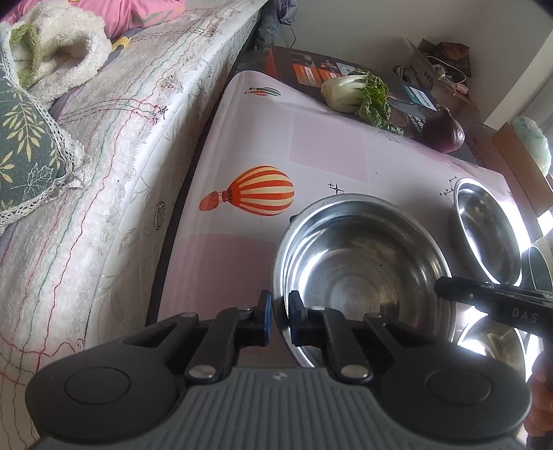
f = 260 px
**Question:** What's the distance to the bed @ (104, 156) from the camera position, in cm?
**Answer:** 17.3 centimeters.

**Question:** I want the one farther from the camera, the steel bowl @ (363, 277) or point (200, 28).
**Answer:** Point (200, 28).

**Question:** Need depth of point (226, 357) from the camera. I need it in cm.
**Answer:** 6.5 centimeters.

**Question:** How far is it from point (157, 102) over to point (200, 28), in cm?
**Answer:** 23.0 centimeters.

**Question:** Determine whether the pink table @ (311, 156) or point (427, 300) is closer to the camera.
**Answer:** Point (427, 300).

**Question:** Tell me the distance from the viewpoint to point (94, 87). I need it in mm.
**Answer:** 216 millimeters.

